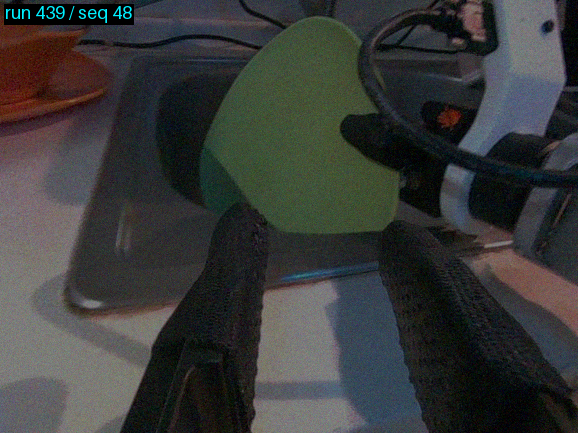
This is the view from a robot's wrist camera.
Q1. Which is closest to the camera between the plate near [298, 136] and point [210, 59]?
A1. the plate near [298, 136]

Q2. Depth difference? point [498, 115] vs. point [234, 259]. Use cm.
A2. 8.7 cm

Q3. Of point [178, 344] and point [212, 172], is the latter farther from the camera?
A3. yes

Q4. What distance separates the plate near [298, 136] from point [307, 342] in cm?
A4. 16.0 cm

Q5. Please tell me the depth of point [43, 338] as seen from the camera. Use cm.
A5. 14.5 cm

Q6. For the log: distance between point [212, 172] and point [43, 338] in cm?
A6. 18.8 cm

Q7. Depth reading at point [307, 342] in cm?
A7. 15.6 cm

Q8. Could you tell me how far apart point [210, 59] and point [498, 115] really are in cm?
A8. 39.2 cm

